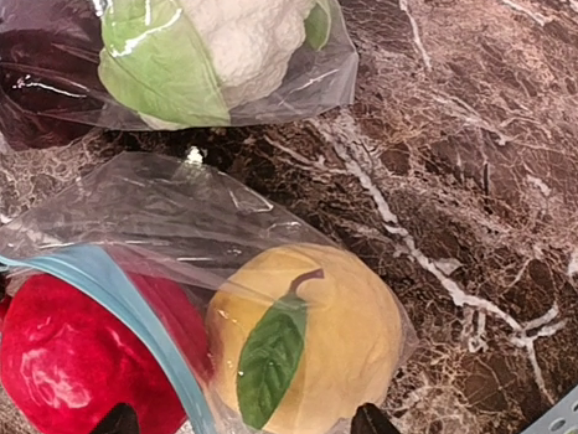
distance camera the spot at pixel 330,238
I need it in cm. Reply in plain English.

In camera coordinates, the spot at pixel 330,238 has a depth of 21.1 centimeters.

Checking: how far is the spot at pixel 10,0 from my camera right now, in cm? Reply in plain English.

The spot at pixel 10,0 is at a depth of 14.1 centimeters.

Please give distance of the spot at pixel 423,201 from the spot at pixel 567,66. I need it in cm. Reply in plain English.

The vector from the spot at pixel 423,201 to the spot at pixel 567,66 has a length of 12.9 centimeters.

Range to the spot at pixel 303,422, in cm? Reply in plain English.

The spot at pixel 303,422 appears at a camera distance of 13.3 centimeters.

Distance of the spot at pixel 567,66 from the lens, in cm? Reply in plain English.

Measured from the camera, the spot at pixel 567,66 is 20.8 centimeters away.

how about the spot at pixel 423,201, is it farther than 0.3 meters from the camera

no

